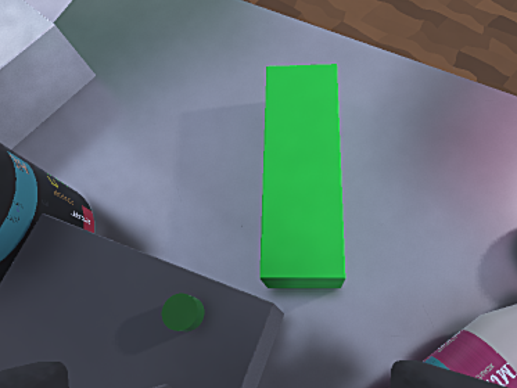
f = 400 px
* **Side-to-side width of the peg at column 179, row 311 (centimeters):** 1.5 cm
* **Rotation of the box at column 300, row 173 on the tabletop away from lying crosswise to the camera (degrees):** 88 deg
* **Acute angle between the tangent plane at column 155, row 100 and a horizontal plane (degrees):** 0 deg
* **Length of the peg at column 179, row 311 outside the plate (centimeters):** 1.1 cm
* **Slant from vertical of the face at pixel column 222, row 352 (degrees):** 90 deg
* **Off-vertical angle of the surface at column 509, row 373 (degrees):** 88 deg
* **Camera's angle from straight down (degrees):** 22 deg
